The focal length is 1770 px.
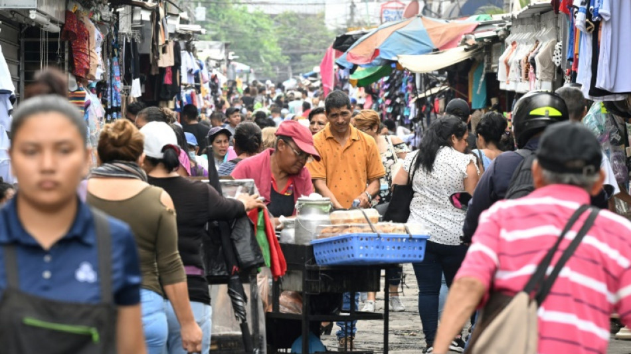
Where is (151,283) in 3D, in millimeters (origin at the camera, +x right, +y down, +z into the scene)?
(-820, 533, 8825)

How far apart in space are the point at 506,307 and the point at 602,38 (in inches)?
320

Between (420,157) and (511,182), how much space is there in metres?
5.43

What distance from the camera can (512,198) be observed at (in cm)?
911

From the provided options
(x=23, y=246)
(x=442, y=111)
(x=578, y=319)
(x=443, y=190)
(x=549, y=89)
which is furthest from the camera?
(x=442, y=111)

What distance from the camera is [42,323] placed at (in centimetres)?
506

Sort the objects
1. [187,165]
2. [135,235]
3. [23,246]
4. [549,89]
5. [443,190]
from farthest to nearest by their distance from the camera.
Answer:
[549,89] > [443,190] > [187,165] > [135,235] > [23,246]

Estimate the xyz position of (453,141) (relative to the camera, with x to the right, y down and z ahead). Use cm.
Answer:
(116, -30, 1492)

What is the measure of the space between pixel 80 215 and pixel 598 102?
1137cm

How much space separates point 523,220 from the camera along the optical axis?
255 inches

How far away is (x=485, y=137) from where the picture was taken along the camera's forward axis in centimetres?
1447

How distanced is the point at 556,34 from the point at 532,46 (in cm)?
118

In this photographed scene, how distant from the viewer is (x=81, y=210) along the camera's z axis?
5196 mm

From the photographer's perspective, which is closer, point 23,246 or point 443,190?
point 23,246

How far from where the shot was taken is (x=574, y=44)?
1598cm

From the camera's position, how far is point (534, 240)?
640cm

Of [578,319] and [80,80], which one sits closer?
[578,319]

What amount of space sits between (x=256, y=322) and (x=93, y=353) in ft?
21.4

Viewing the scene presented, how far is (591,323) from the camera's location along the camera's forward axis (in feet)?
20.8

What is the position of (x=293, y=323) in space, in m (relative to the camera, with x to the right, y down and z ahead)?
(-0.17, 1.13, 13.69)

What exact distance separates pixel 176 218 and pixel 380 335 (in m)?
8.06

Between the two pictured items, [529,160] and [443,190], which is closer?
[529,160]

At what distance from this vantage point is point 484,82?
98.2 ft
